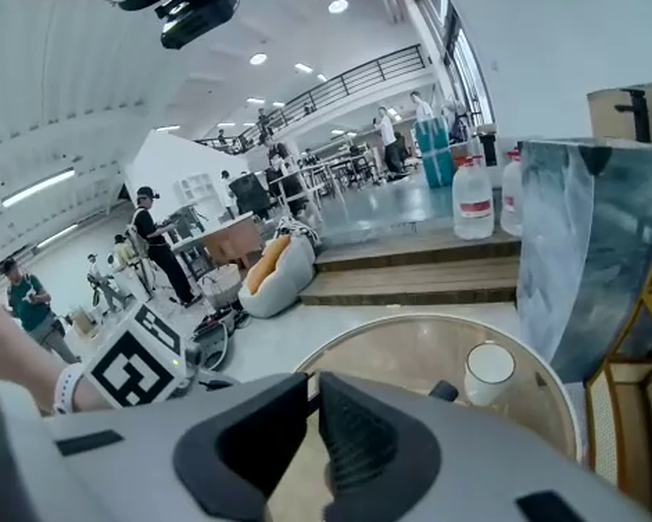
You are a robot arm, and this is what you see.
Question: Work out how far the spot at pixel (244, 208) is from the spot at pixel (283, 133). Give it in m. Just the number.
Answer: 5.260

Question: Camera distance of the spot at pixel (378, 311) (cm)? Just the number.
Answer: 129.4

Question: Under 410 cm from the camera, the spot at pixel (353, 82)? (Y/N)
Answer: N

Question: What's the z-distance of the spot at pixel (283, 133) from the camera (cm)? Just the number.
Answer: 682.3

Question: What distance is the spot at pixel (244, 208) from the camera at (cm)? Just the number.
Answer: 312.6

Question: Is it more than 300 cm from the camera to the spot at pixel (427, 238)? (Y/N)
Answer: N

